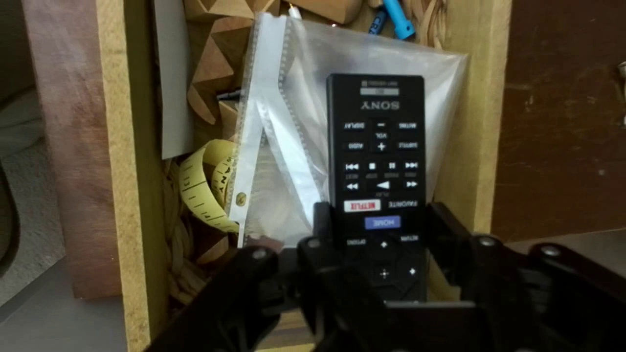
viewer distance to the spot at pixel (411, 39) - 25.9 cm
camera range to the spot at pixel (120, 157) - 15.9 cm
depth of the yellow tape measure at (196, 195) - 22.5 cm
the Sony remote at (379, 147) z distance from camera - 15.7 cm
